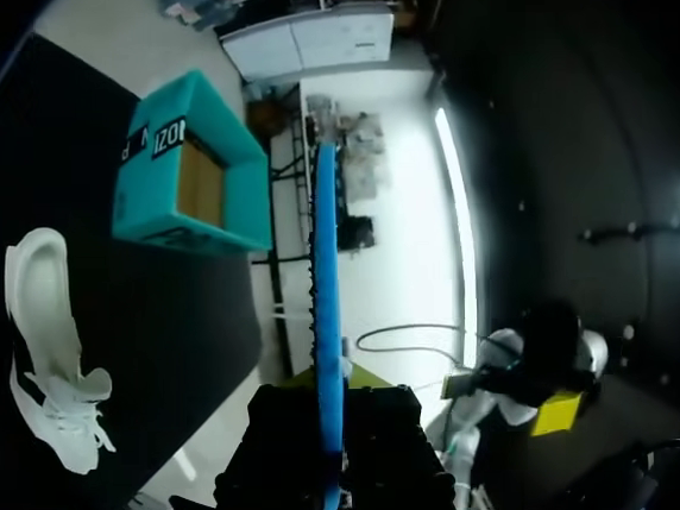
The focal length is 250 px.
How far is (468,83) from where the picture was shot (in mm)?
2612

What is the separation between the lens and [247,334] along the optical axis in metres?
0.760

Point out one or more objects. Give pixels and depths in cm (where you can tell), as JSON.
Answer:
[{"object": "insole", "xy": [327, 274], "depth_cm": 6.4}, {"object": "shoebox", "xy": [189, 170], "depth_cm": 51.2}, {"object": "shoe", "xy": [46, 333]}]

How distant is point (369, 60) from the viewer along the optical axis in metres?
2.438

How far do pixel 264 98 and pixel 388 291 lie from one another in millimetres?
2933

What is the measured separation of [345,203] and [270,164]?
1.260m

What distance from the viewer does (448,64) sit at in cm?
244.8

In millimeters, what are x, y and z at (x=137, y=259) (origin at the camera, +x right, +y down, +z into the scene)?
(-361, 3, 341)

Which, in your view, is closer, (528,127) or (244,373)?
(244,373)

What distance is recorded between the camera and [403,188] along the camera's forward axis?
10.052 feet

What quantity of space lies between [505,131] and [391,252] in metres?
2.227

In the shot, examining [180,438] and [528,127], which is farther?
[528,127]

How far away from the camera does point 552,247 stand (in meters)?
1.991

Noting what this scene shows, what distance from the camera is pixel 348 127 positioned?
3.149 metres

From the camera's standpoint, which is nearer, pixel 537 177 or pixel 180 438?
pixel 180 438

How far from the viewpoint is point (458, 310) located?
2.964 m

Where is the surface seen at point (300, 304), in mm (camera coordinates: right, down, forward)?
(-500, 625, 3082)

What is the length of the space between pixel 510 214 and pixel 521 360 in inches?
123.73
